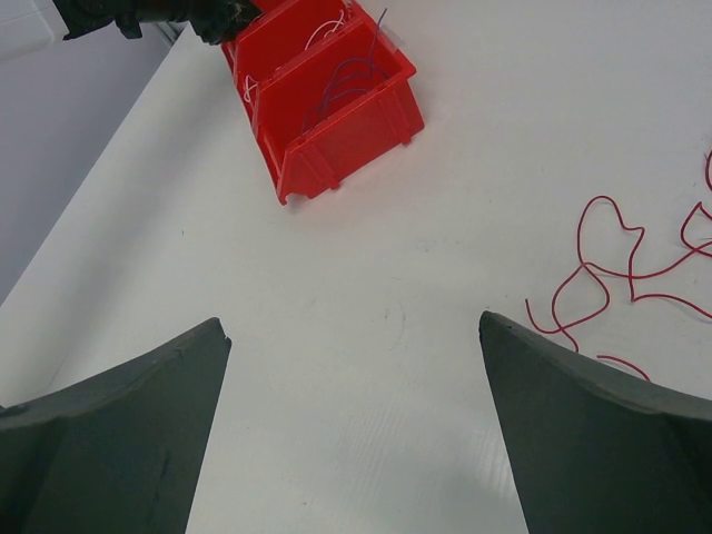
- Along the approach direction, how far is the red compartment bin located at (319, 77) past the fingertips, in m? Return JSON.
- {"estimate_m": 0.390}
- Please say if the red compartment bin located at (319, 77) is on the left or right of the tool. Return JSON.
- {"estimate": "left"}
